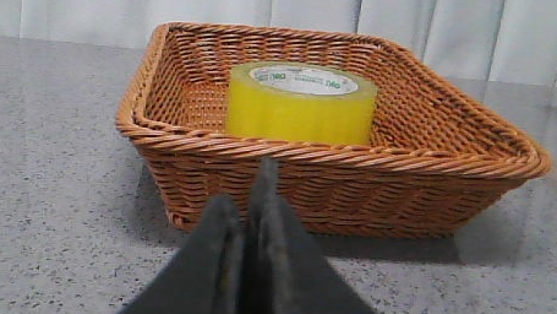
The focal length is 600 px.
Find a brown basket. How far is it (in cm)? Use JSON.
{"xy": [443, 157], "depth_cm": 31.6}
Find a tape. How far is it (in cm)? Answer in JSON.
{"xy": [296, 102], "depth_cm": 40.2}
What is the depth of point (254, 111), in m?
0.416
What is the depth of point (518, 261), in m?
0.352
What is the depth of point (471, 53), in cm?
81.9
